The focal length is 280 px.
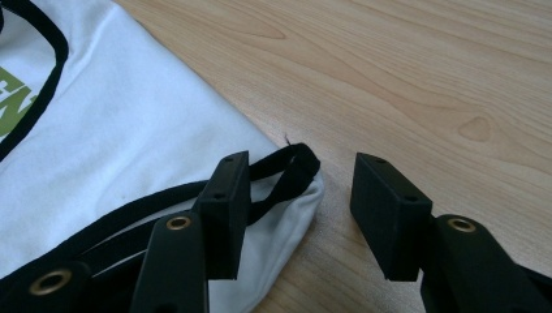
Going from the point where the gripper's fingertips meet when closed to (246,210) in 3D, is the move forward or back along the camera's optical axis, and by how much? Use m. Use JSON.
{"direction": "back", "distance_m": 0.026}

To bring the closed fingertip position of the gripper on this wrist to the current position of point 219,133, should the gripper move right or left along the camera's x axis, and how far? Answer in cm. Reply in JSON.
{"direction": "left", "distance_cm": 3.4}

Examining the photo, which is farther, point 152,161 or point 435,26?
point 435,26

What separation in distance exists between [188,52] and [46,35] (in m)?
0.075

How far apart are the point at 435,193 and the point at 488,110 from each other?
0.052 metres

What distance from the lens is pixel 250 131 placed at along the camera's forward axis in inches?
4.95

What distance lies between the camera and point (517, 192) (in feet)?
0.358

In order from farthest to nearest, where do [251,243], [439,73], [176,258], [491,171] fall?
[439,73]
[491,171]
[251,243]
[176,258]

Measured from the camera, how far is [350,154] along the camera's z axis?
0.121 metres

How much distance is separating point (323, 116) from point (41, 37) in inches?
6.58

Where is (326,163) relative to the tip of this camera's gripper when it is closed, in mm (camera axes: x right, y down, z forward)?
(13, -3, 7)

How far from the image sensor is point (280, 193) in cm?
8.7

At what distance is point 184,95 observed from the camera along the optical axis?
0.451 feet

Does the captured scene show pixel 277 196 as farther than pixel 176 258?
Yes

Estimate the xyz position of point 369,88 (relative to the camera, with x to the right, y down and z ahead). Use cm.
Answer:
(4.6, -3.3, 13.8)

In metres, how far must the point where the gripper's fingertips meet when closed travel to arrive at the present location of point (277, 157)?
0.025

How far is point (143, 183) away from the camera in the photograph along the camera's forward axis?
0.117 m

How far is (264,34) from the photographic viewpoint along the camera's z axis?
16.1cm

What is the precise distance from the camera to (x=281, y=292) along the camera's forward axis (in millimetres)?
97

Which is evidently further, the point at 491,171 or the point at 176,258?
the point at 491,171

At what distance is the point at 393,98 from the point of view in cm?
13.4

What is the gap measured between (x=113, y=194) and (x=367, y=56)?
0.137m

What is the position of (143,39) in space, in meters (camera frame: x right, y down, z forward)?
(-0.074, -0.065, 0.158)

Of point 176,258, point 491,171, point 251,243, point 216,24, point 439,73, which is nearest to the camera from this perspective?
point 176,258

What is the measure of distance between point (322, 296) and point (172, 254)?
0.061 meters

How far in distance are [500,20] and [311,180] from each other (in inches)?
6.19

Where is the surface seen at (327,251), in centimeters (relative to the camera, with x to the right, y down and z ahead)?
(1.9, 3.5, 10.3)
